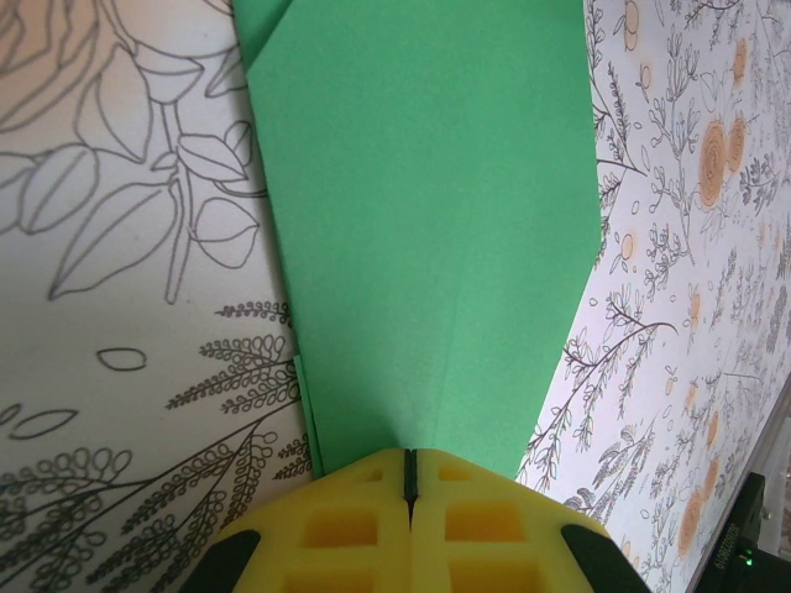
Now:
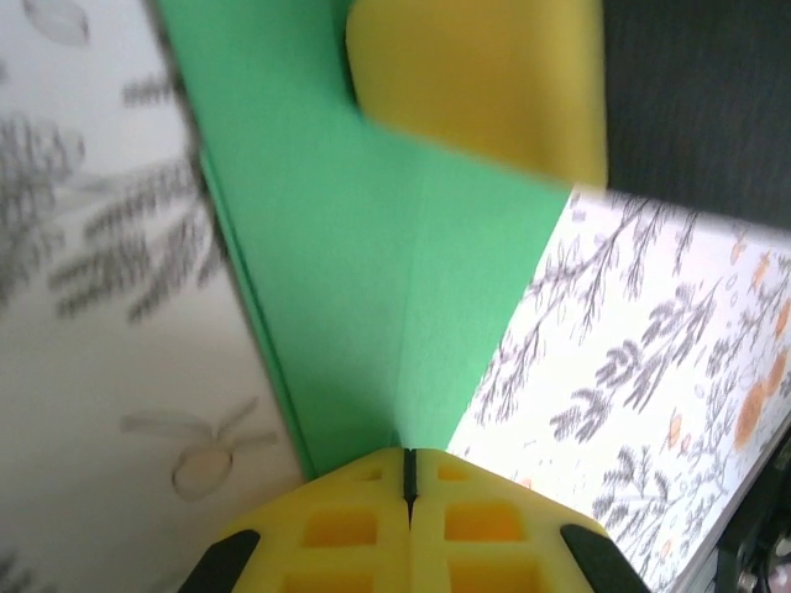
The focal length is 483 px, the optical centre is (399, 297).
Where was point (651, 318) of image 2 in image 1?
[601, 462]
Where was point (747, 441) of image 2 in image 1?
[689, 547]
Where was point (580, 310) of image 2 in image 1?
[539, 473]
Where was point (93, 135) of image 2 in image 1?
[140, 442]
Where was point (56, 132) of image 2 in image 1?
[110, 449]
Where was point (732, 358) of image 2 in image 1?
[671, 476]
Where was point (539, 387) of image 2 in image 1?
hidden
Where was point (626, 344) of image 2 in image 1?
[579, 491]
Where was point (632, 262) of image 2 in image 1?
[583, 420]
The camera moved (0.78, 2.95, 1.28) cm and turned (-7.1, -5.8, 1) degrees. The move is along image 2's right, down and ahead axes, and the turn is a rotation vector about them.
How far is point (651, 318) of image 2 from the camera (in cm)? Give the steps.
Match in image 1: (601, 462)
Lens distortion: small
Without the rotation = (601, 462) rotated by (7.1, 5.8, -1) degrees = (655, 400)
Shift in y = 400 - 318 = 82 px
Pixels from centre = 400 - 297 = 103 px
Depth = (focal length × move down - pixels from centre × move ahead) / shift = (483 × 2.95 - 103 × 1.28) / 82 = (1424.85 - 131.84) / 82 = 1293.01 / 82 = 15.8 cm
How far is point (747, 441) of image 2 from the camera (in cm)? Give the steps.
Match in image 1: (689, 547)
Lens distortion: small
Without the rotation = (689, 547) rotated by (7.1, 5.8, -1) degrees = (745, 484)
Shift in y = 484 - 441 = 43 px
Pixels from centre = 484 - 297 = 187 px
Depth = (focal length × move down - pixels from centre × move ahead) / shift = (483 × 2.95 - 187 × 1.28) / 43 = (1424.85 - 239.36) / 43 = 1185.49 / 43 = 27.6 cm
